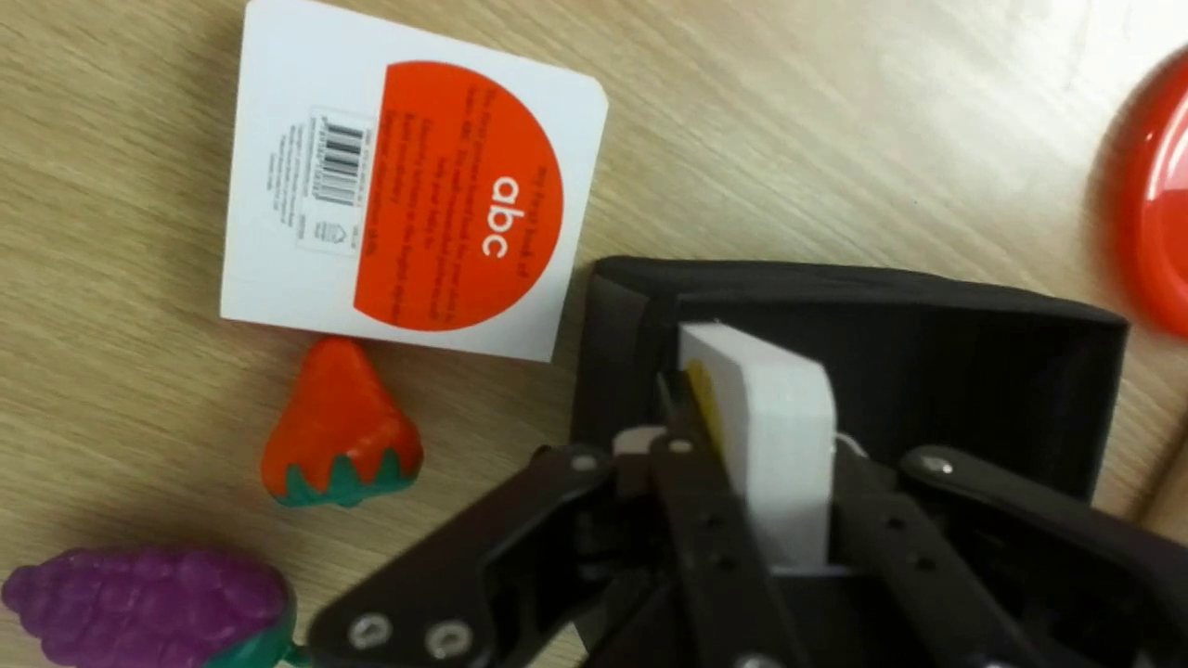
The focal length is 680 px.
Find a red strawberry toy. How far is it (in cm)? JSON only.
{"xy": [338, 426], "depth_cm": 18.8}
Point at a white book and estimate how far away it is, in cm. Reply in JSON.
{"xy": [456, 196], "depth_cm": 20.1}
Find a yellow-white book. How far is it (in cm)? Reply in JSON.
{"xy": [793, 399], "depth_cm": 11.2}
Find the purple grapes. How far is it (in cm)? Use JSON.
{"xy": [153, 602], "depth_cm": 19.2}
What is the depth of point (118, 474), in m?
0.21
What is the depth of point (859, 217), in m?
0.26
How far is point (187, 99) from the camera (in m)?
0.19
